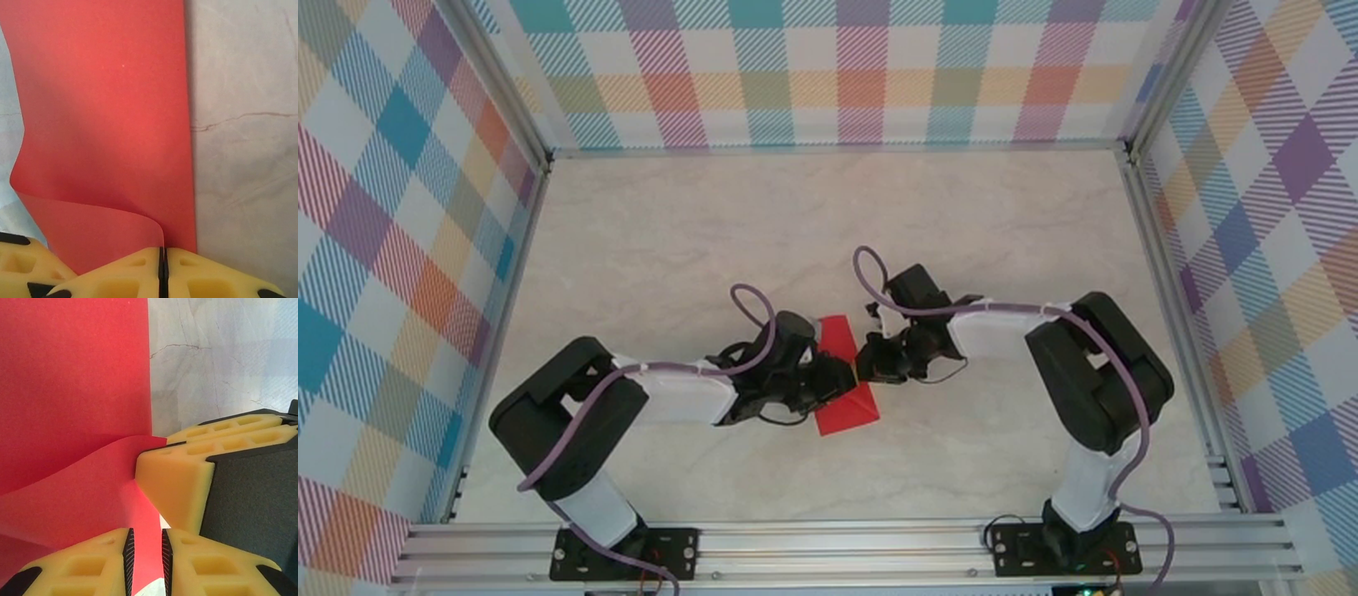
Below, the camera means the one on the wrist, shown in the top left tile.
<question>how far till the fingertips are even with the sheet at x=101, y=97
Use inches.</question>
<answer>About 0.8 inches, forward only.</answer>
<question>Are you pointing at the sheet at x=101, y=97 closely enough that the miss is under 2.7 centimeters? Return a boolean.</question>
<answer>False</answer>
